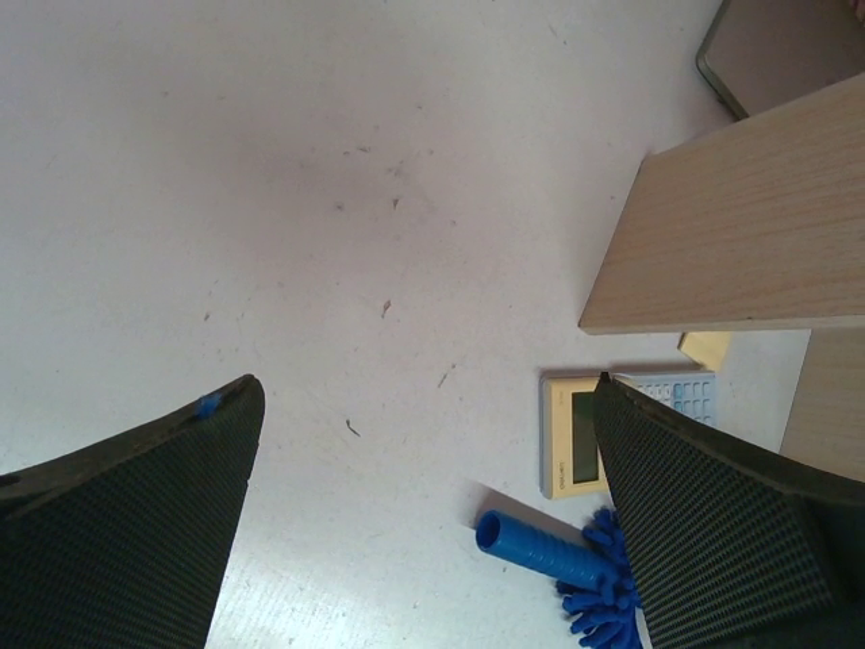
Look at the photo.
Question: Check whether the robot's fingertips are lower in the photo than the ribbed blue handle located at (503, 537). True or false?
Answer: false

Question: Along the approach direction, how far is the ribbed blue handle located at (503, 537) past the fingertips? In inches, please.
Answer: 0.7 inches

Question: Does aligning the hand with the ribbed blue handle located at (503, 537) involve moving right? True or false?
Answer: true

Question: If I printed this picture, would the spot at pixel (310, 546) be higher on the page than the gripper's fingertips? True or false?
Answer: false

